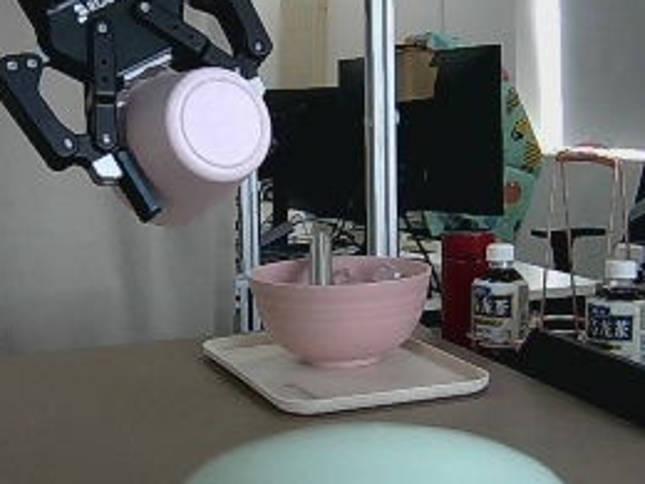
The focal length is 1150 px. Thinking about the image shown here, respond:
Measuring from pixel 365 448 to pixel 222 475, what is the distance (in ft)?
0.063

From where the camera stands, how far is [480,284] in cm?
127.6

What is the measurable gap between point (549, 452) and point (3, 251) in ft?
4.017

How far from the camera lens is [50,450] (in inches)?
36.73

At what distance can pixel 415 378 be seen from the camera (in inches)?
44.87

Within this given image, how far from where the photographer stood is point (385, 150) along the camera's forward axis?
1.432 m

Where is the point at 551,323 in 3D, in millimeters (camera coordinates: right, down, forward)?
(274, 98, 1385)

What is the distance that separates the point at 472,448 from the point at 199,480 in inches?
1.41

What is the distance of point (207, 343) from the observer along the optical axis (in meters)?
1.276

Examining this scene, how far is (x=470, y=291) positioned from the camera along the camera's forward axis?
51.10 inches

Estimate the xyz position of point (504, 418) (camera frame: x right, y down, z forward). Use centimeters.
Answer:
(16.0, 15.5, 101.1)

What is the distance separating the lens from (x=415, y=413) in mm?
1028

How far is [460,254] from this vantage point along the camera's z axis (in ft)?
4.385

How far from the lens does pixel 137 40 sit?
0.577 metres

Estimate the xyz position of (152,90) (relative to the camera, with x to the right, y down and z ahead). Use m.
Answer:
(-0.084, -0.075, 0.568)
